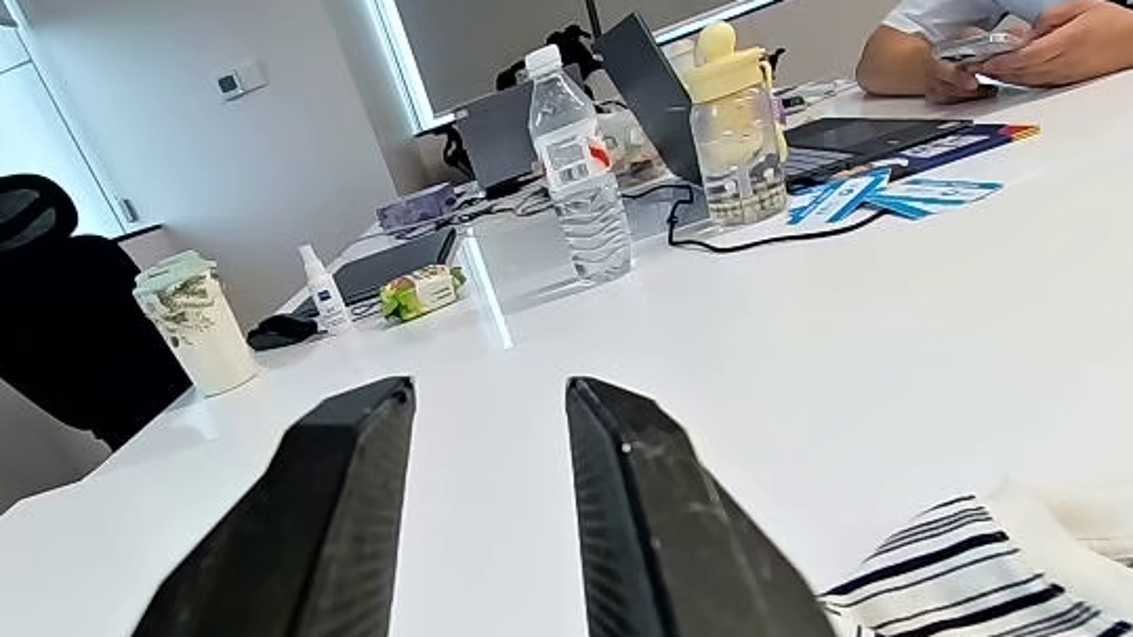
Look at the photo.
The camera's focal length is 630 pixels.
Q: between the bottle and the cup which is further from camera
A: the cup
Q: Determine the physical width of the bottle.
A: roughly 5.6 centimeters
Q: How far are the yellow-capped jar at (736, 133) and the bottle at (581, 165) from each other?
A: roughly 16.1 centimeters
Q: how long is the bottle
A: roughly 21.8 centimeters
